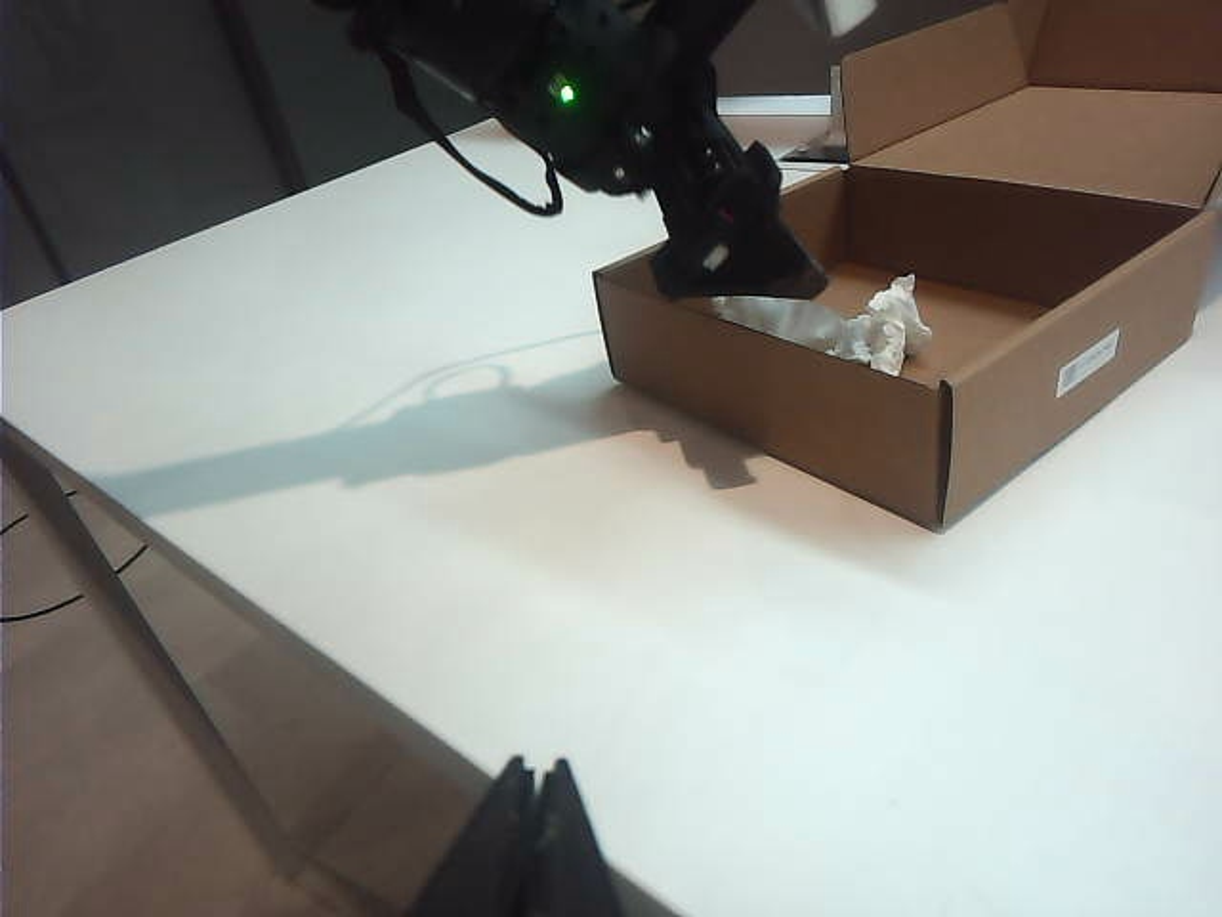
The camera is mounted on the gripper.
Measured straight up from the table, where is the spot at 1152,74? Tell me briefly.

Its height is 6.6 cm.

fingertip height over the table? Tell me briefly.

The drop is 13.5 cm.

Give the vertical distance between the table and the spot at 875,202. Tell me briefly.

Its height is 4.3 cm.

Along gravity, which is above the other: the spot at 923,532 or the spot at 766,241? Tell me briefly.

It's the spot at 766,241.

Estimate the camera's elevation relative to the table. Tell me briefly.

The camera is at 21.5 cm.

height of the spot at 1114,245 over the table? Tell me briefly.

It's 3.9 cm up.

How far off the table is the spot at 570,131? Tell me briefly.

Its height is 14.8 cm.

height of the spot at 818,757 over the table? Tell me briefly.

Its height is 0.0 cm.

